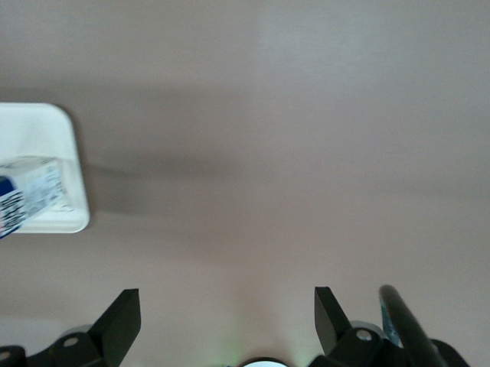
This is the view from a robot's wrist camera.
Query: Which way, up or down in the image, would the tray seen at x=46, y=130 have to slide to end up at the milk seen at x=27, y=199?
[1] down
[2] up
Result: 1
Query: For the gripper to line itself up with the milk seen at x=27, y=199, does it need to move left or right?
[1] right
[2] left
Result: 2
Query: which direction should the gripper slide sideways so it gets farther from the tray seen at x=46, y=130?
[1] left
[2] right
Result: 2
